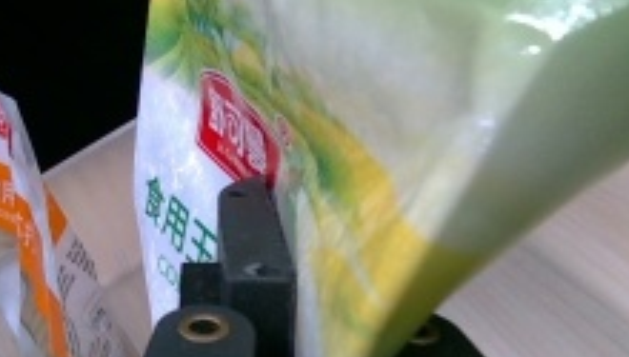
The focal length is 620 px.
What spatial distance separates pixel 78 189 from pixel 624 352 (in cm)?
29.8

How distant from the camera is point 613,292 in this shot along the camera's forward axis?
0.35 metres

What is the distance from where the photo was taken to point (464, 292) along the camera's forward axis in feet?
1.17

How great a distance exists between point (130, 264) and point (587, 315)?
26.4cm

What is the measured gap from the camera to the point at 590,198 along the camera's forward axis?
1.288 ft

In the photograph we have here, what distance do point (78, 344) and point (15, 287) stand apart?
0.05 m

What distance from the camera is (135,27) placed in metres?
1.00

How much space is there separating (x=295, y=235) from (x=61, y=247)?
0.23 metres

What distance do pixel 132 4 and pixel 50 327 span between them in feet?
2.69

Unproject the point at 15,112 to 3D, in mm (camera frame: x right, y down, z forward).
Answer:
(-137, -30, 268)

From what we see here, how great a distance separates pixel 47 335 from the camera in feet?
0.86

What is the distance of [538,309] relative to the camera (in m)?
0.34

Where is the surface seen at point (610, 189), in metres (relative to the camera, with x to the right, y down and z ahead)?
(0.169, 0.007, 0.395)

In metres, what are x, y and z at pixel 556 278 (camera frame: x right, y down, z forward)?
(0.126, 0.053, 0.356)

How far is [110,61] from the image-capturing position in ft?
3.31

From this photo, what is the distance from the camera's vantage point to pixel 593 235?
373 mm

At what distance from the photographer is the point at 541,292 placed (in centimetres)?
35.0
